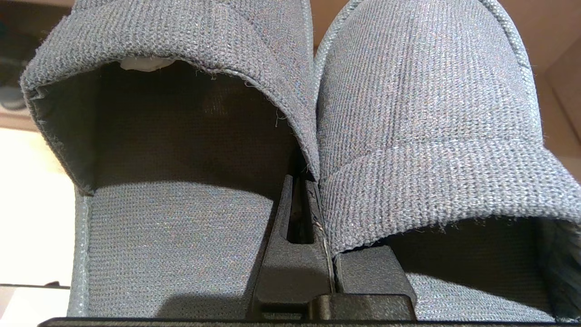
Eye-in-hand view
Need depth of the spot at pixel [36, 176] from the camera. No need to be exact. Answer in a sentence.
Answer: It's about 77cm away.
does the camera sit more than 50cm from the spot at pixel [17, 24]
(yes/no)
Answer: Yes
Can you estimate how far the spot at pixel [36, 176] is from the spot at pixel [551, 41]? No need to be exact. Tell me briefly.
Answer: Roughly 162cm in a straight line.
